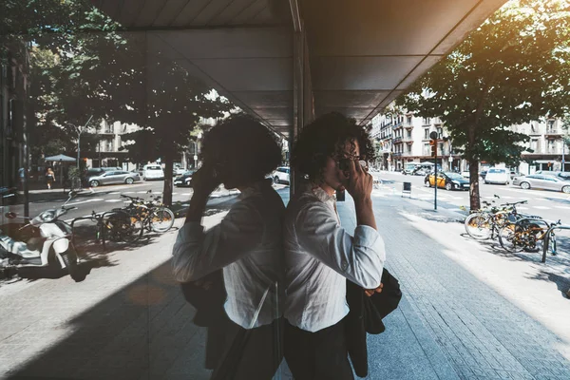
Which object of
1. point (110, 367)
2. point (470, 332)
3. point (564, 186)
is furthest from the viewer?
point (564, 186)

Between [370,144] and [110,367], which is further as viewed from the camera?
[110,367]

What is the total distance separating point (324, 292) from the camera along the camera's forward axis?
1.66 meters

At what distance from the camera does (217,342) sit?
1786 millimetres

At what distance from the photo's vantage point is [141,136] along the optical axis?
231 centimetres

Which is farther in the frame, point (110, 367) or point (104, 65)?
point (110, 367)

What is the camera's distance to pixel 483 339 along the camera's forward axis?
13.0ft

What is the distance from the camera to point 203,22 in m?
3.29

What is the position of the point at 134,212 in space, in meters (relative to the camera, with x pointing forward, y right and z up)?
(2.41, -0.91, -0.13)

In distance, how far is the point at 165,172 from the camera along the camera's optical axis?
2238 mm

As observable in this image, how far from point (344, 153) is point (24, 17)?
72.3 inches

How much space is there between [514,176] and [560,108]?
99.3 feet

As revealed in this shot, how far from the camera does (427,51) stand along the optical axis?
544 centimetres

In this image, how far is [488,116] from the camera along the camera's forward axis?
1142 centimetres

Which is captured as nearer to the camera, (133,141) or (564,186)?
(133,141)

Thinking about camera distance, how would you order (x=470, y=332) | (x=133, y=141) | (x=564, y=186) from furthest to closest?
(x=564, y=186) > (x=470, y=332) > (x=133, y=141)

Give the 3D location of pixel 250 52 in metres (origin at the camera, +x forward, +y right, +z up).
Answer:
(4.03, -0.35, 1.39)

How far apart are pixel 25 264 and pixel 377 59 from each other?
5.13 meters

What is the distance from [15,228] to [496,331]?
4.38 metres

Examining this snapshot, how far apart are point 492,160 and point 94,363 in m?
11.3

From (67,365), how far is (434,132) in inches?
622

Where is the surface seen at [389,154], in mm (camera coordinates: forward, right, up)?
(72062, 18957, 6433)

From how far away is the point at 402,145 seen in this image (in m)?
74.4
